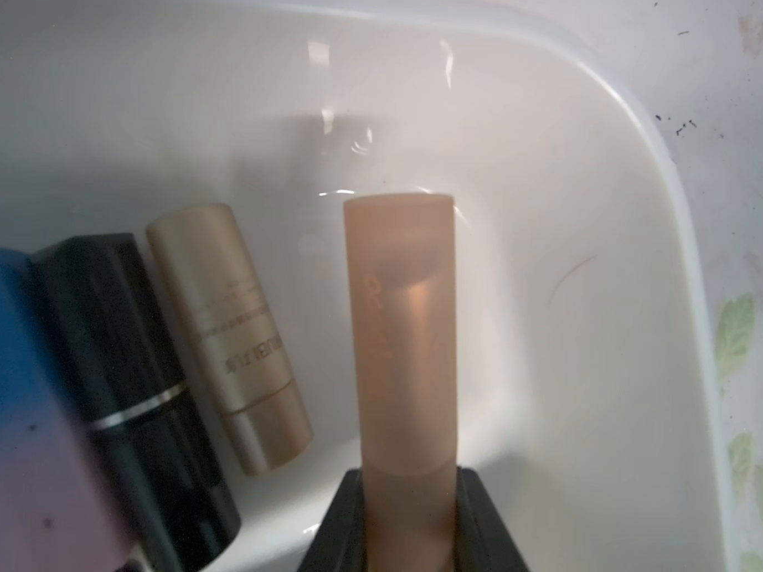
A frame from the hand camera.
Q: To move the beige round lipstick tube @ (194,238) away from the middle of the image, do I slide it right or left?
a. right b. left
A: b
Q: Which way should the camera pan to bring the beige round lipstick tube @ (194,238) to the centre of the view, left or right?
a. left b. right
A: a
